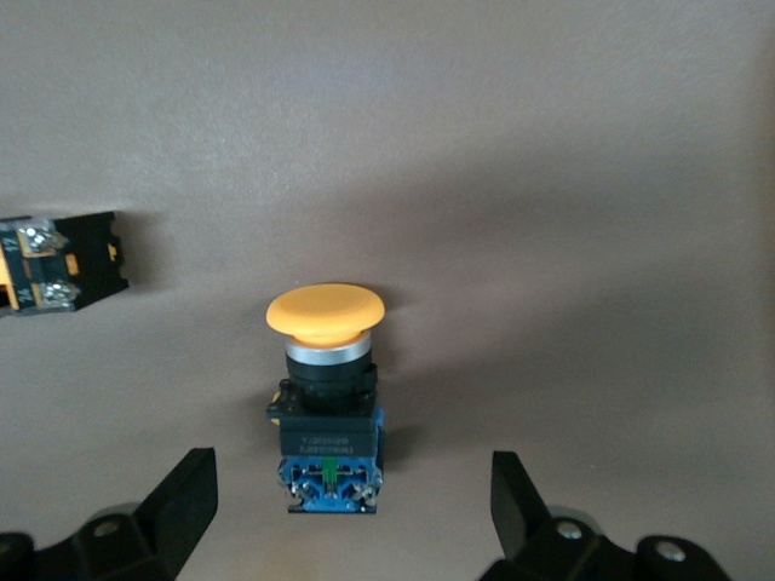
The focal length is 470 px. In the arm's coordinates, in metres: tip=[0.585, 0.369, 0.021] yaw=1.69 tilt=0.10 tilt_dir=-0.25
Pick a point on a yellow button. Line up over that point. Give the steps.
Yellow button: pixel (326, 393)
Going straight down, the gripper lands at: (359, 462)
Error right in the image: about -0.010 m
Error up in the image: about 0.027 m
Image right, in the arm's axes = (cos(yaw), sin(yaw)) = (cos(1.69), sin(1.69)) = (-0.119, 0.993)
Image up, in the arm's axes = (-sin(yaw), cos(yaw)) = (-0.993, -0.119)
Move = error right * image right + error up * image up = -0.010 * (-0.119, 0.993) + 0.027 * (-0.993, -0.119) = (-0.026, -0.013) m
Target = tip + move = (0.585, 0.369) + (-0.026, -0.013) = (0.559, 0.356) m
Length of the move = sqrt((-0.026)^2 + (-0.013)^2) = 0.029 m
Lined up before the move (within 0.02 m)? 0.029 >= 0.02, so no
